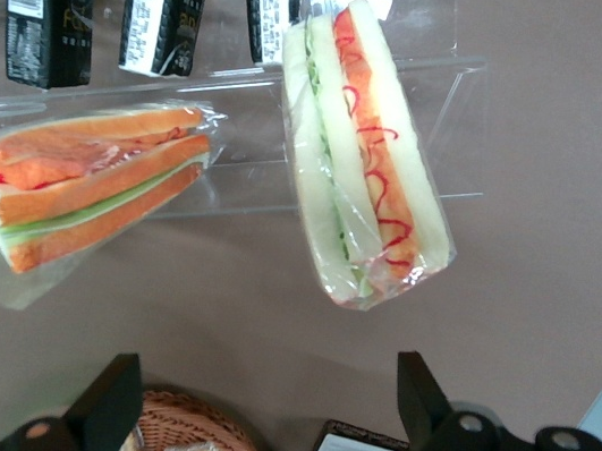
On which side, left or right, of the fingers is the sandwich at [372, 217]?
right
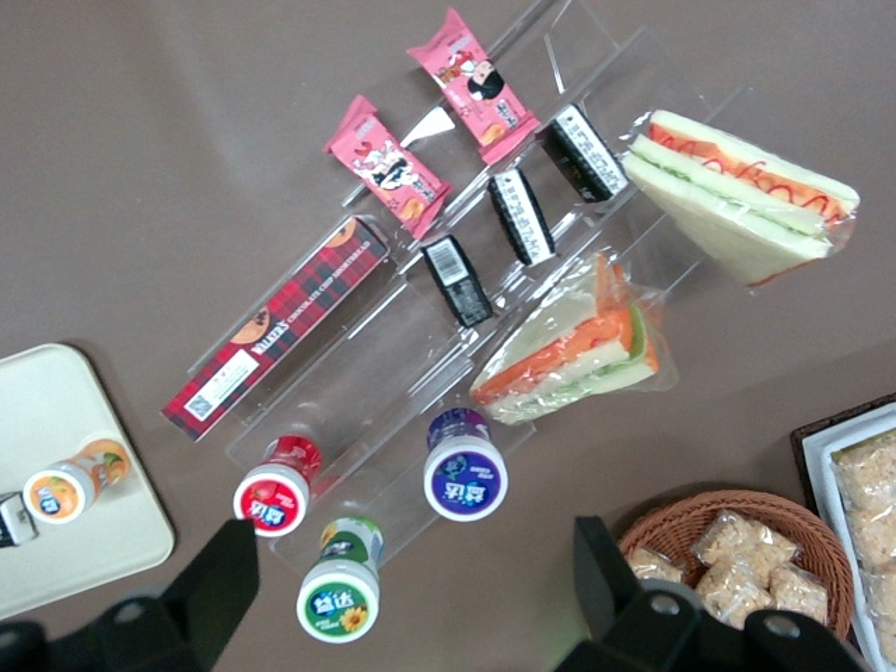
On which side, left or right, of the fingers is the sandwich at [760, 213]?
right
